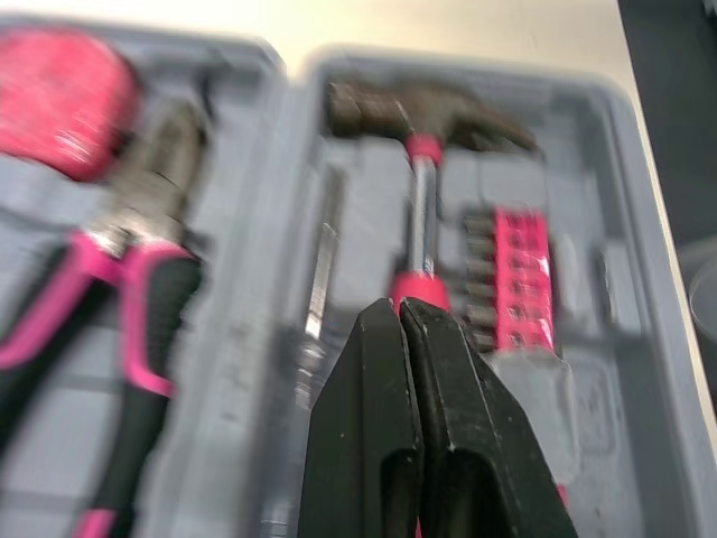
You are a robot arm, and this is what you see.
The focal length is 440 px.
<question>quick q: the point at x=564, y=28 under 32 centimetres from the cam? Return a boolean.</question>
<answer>True</answer>
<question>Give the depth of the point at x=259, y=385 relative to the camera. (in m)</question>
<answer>0.111</answer>
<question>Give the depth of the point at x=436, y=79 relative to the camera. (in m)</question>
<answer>0.164</answer>
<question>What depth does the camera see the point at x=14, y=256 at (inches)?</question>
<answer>5.4</answer>
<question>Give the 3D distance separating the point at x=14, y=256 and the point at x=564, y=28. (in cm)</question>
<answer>25.6</answer>
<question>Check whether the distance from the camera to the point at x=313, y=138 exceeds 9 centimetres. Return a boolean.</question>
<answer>True</answer>
